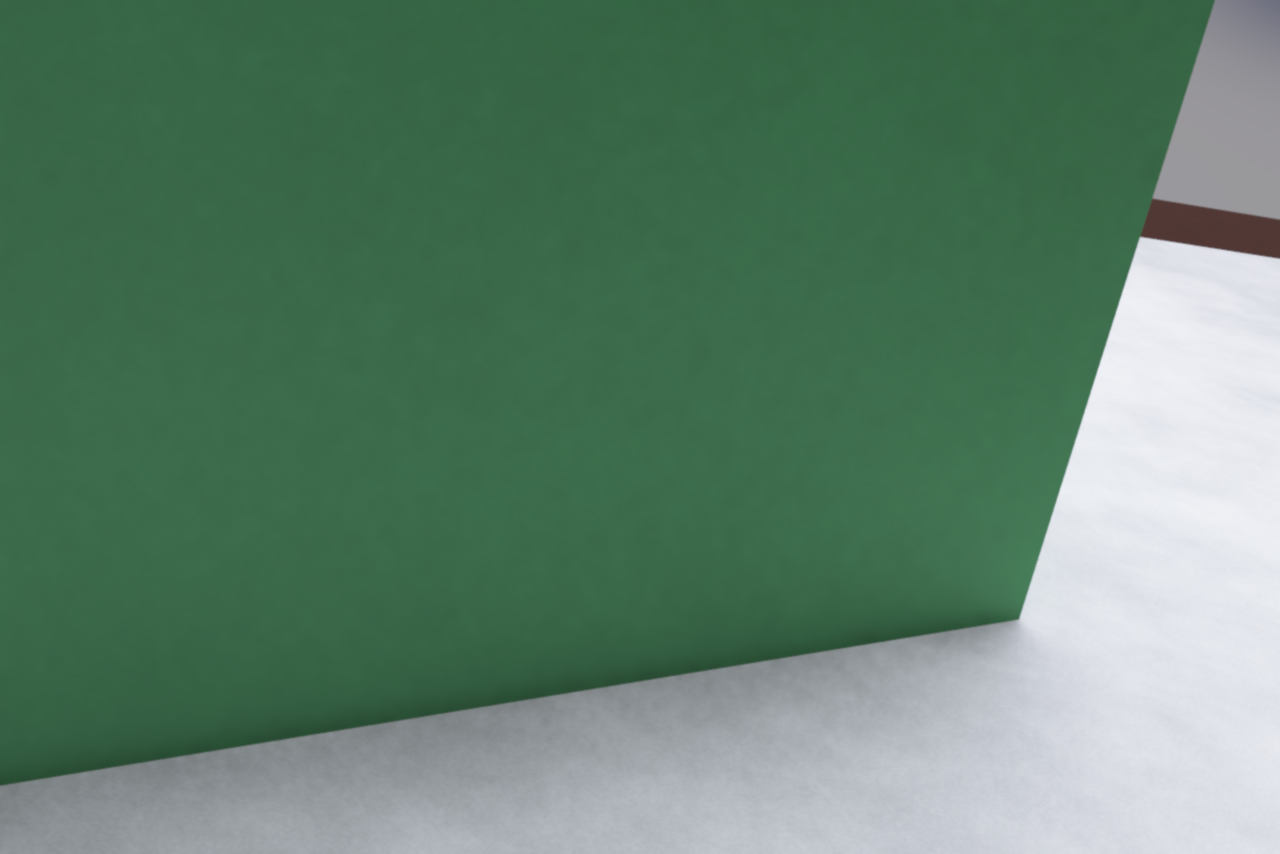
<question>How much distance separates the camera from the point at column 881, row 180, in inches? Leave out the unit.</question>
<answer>15.5</answer>
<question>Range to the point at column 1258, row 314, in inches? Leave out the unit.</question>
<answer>35.2</answer>
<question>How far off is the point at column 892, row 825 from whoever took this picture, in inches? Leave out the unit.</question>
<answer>14.8</answer>
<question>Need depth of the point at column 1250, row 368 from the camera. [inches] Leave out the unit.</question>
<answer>31.2</answer>
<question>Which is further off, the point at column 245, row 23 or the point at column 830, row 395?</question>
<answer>point at column 830, row 395</answer>
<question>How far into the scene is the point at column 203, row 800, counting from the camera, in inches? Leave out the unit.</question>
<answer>13.1</answer>
